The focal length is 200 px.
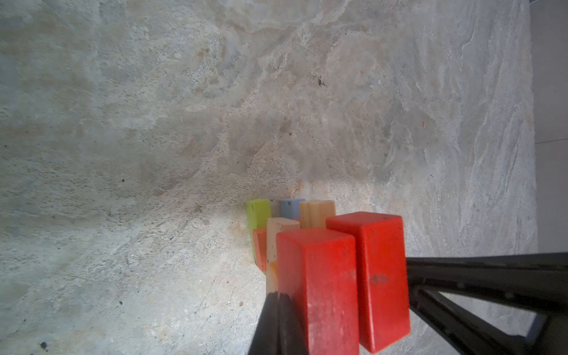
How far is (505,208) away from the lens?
0.365 metres

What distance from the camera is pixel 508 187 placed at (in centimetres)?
37.0

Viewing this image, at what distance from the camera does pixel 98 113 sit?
0.515 ft

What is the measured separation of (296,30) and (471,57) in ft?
1.088

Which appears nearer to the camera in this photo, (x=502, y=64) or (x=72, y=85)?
(x=72, y=85)

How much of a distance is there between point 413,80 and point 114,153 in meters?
0.371

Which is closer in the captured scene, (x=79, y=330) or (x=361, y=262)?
(x=361, y=262)

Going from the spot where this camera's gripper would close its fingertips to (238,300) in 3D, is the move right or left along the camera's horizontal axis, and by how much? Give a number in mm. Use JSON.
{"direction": "left", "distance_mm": 34}

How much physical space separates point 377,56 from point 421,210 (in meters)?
0.208

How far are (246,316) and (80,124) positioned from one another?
0.681 ft

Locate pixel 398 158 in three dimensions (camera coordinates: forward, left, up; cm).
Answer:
(27.2, -17.1, 3.9)

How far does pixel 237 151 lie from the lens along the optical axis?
0.195 m

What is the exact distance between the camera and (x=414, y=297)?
0.366 ft

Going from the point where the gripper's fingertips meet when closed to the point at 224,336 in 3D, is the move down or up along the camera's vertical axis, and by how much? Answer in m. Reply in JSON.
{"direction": "down", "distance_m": 0.079}

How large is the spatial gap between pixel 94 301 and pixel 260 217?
0.141 meters

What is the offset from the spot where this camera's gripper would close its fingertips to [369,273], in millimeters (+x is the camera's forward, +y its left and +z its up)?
(2, -47, 13)

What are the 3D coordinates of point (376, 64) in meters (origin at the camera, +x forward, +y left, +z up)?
(0.261, -0.134, 0.153)

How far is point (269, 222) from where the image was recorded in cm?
14.9

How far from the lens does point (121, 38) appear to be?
0.536ft

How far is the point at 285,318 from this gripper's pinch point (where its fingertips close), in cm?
2.1

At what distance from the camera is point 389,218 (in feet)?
0.342

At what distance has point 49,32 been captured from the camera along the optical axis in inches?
5.82

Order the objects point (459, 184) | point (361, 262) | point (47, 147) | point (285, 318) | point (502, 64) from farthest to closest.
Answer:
point (502, 64)
point (459, 184)
point (47, 147)
point (361, 262)
point (285, 318)

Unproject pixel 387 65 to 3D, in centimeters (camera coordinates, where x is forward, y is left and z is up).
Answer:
(26.8, -15.3, 15.6)

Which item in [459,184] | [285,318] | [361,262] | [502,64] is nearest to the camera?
[285,318]

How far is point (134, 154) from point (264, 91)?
131 millimetres

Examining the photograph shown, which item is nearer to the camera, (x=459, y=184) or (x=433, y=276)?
(x=433, y=276)
